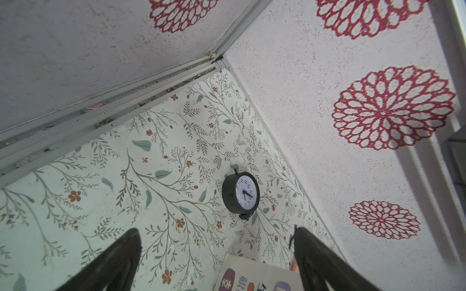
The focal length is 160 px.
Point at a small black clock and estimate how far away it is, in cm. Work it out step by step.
Pixel: (240, 187)
Edge pixels: (229, 210), (253, 175)
Size in the image = √((253 - 229)² + (210 - 175)²) = 42 px
Physical size ≈ 9.3 cm
Distance from the camera = focal length · physical size / size in the image = 160 · 9.3 / 42 = 35.4 cm
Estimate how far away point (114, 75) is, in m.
0.296
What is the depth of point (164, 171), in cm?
30.3
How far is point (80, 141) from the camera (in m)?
0.242
